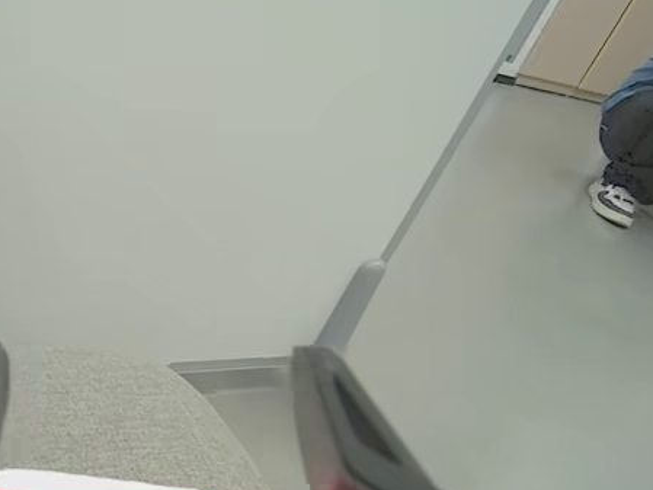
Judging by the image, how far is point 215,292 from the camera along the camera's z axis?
80.3cm

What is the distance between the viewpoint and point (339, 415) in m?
0.092

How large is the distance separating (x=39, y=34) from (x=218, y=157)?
219mm

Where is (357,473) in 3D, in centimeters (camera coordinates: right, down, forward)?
(0.3, 2.6, 8.3)

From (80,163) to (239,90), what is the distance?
0.161m

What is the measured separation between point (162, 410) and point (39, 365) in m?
0.069

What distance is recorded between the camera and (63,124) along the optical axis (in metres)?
0.580

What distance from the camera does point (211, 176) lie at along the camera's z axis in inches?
27.73

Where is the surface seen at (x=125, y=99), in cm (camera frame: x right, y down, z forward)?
(-16.8, -12.5, 60.4)

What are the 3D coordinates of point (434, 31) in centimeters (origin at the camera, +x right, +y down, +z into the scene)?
(9.9, -20.7, 77.5)

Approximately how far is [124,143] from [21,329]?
0.700 ft

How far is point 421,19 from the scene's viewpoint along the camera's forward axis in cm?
75.6

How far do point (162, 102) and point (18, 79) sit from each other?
0.133m

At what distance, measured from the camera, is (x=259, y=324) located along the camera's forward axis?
0.877m

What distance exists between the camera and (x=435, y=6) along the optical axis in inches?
29.88

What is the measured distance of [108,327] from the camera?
2.396ft

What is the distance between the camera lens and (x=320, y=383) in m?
0.098
